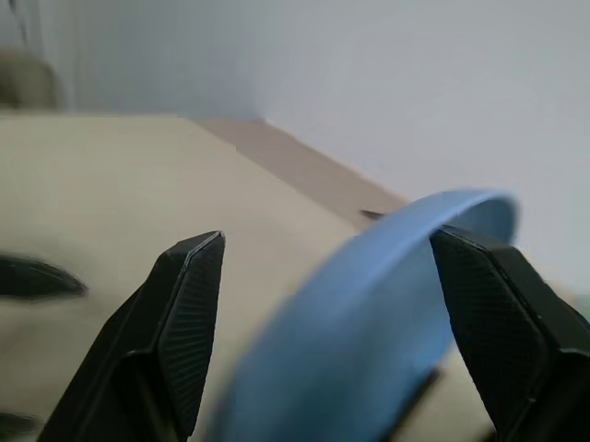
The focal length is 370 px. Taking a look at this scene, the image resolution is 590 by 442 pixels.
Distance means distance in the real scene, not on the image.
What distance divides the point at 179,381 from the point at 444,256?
0.217ft

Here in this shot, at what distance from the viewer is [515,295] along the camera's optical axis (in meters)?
0.066

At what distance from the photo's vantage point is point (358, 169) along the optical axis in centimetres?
68.3

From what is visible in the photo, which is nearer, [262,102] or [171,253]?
[171,253]

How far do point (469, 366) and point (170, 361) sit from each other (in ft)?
0.207

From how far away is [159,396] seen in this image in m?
0.061

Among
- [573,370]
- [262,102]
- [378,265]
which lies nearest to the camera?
[573,370]

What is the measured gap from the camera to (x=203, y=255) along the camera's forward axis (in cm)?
8.2

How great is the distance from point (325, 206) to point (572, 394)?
1.589 feet

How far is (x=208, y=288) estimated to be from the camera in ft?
0.278

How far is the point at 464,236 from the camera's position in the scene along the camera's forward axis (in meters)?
0.085

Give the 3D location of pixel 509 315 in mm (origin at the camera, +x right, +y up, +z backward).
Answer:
(40, -17, -66)

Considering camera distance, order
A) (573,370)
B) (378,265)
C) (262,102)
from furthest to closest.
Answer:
(262,102) > (378,265) > (573,370)

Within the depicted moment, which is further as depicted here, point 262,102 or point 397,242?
point 262,102

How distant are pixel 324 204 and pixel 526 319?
484 mm

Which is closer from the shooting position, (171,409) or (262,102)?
(171,409)

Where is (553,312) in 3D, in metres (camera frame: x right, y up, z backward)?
(0.044, -0.015, -0.061)

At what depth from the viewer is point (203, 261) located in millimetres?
81

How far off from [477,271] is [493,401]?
25mm

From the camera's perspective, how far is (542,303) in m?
0.062

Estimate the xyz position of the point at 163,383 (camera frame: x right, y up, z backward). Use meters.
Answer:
(-0.021, -0.027, -0.060)

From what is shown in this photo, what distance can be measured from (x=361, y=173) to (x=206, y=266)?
62.2 cm

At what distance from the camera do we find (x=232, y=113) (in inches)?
33.02
